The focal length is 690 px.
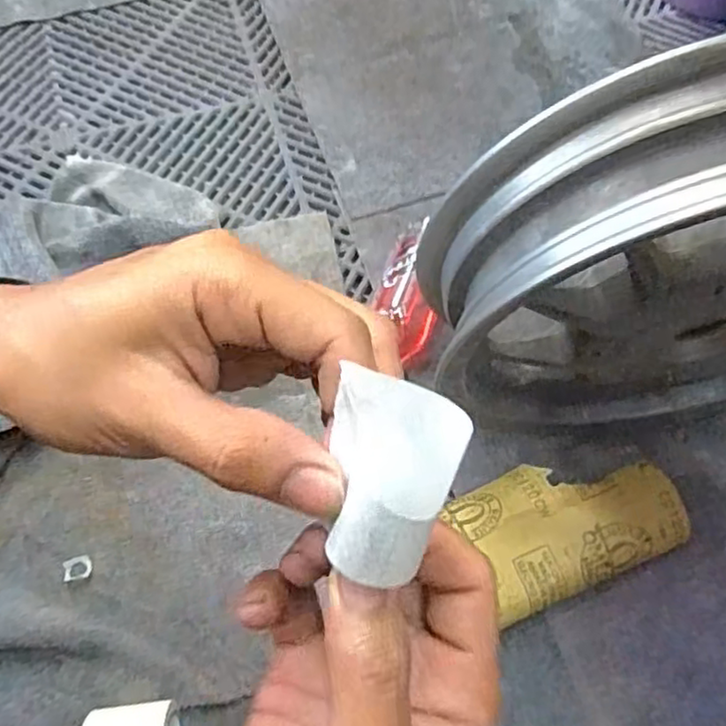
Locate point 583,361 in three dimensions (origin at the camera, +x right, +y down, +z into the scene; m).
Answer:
(0.139, -0.001, 0.421)

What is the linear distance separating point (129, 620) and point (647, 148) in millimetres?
444

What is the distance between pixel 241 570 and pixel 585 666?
25.3 centimetres

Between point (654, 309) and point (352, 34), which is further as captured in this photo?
point (352, 34)

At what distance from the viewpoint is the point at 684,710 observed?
469 mm

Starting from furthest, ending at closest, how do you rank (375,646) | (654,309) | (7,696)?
(7,696) → (654,309) → (375,646)

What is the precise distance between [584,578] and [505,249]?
0.817 ft

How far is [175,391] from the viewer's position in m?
0.186

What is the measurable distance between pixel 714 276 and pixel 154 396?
29.2 centimetres

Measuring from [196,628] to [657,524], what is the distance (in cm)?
33.5

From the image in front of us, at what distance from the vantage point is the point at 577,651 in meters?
0.484

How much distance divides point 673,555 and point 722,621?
5.5cm

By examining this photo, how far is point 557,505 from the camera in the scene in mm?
490

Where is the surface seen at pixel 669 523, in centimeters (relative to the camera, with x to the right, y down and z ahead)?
(22.3, 11.5, 48.6)

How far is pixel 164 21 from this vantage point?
0.737 meters

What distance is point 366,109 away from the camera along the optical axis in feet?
2.225

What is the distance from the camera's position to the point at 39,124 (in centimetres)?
68.7

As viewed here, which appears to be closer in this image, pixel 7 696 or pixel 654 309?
pixel 654 309

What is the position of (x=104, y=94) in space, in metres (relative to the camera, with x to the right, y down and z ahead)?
(-0.258, -0.274, 0.704)

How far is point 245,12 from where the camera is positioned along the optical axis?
2.411ft

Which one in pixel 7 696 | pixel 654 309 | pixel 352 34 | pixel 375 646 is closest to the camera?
pixel 375 646

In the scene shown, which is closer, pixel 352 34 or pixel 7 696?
pixel 7 696

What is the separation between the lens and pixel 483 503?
19.53 inches
